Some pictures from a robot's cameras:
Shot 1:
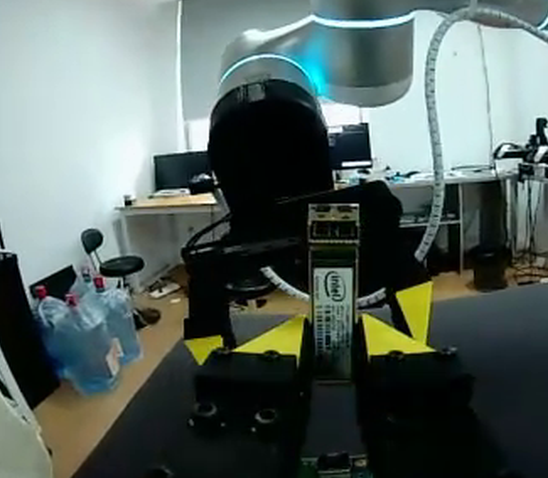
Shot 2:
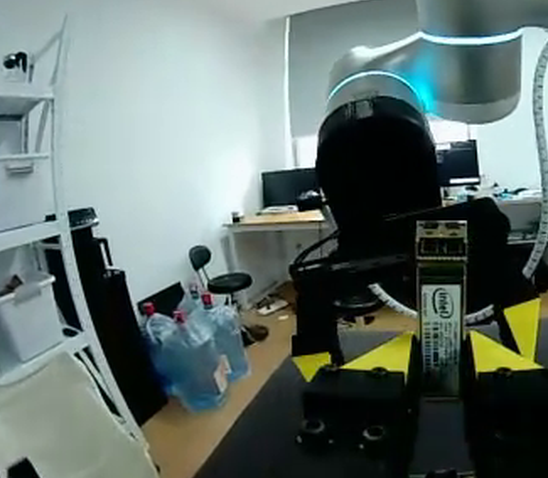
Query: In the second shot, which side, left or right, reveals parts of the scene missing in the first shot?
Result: Left.
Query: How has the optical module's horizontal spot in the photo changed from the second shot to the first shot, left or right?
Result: Left.
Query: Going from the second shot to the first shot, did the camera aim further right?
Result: Yes.
